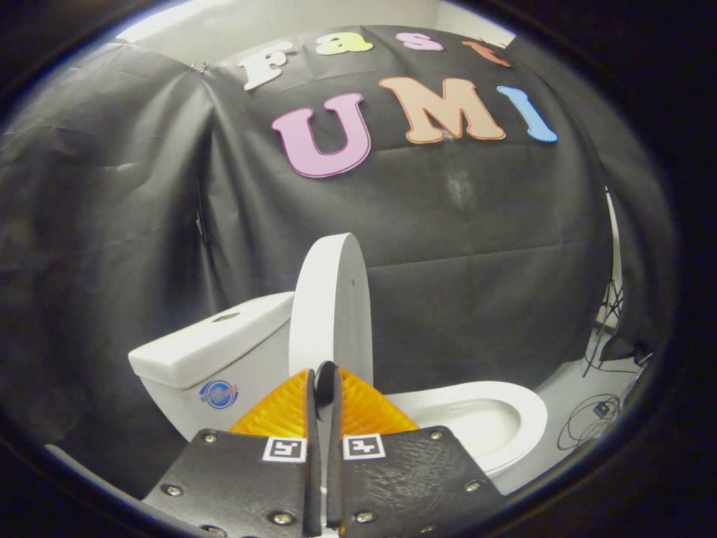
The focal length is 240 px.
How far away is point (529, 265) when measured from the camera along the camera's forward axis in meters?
0.667

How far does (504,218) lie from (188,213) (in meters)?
0.972

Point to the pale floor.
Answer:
(568, 388)

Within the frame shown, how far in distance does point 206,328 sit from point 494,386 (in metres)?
0.572

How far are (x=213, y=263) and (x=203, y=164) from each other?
41.2cm

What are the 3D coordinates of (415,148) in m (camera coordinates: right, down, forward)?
(0.191, -0.431, 0.670)

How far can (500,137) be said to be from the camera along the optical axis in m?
0.606

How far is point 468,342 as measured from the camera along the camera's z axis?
29.21 inches

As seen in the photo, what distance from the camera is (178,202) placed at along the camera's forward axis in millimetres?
541

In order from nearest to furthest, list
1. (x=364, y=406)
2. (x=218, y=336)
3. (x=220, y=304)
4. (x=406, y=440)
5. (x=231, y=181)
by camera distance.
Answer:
(x=406, y=440) → (x=364, y=406) → (x=218, y=336) → (x=220, y=304) → (x=231, y=181)

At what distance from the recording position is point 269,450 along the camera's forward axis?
54mm

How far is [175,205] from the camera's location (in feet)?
1.740

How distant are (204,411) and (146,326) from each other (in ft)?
1.400

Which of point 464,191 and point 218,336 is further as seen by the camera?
point 464,191

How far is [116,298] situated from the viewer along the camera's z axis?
36.8 cm

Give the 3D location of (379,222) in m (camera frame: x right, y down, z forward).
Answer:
(0.065, -0.164, 0.739)

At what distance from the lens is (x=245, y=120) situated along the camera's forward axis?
28.30 inches

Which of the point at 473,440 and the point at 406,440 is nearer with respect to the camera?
the point at 406,440
